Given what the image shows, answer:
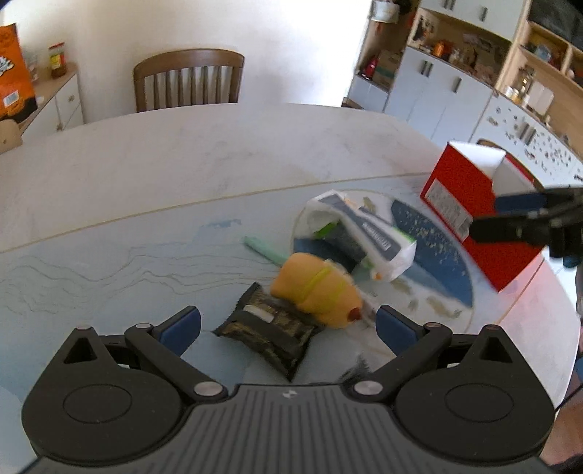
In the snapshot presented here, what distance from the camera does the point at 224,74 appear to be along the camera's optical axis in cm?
94.2

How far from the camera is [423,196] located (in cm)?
40.1

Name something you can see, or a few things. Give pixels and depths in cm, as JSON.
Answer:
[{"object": "table mat", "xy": [109, 255], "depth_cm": 23.5}, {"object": "dark foil packet", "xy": [270, 328], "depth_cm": 19.4}]

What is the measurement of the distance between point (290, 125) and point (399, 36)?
8.911 ft

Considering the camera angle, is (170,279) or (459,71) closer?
(170,279)

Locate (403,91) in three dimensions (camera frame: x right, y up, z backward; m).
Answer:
(1.079, 1.452, -2.128)

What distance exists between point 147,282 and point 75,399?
19.8 centimetres

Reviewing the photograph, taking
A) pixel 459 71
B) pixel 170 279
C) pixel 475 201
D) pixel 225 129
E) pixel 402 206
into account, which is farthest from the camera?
pixel 459 71

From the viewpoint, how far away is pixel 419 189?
42.9 cm

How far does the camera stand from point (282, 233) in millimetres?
298

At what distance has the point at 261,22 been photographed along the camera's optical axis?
2.765ft

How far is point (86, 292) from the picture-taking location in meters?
0.203

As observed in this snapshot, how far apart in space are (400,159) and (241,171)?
1.064 ft

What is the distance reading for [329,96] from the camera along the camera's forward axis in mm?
1268

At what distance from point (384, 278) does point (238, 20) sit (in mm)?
1120

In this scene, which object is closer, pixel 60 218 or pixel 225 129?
pixel 60 218

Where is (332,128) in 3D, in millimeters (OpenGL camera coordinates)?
(89, 239, -516)

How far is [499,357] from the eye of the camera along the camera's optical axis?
0.218 feet
